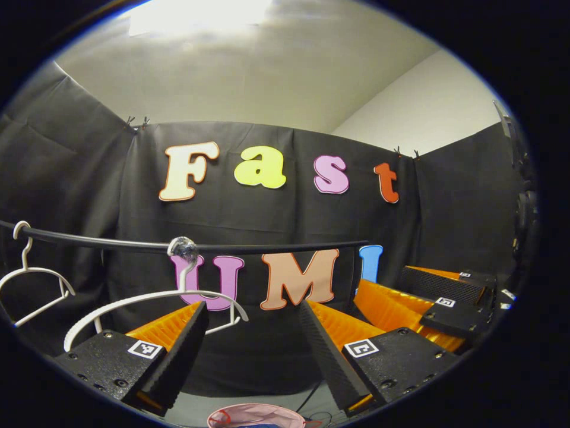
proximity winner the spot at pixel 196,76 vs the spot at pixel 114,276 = spot at pixel 114,276
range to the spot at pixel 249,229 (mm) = 600
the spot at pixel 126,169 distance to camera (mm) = 511
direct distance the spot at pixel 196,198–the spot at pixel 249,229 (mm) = 210
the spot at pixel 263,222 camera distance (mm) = 618
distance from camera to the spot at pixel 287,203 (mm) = 645
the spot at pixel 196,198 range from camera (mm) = 570
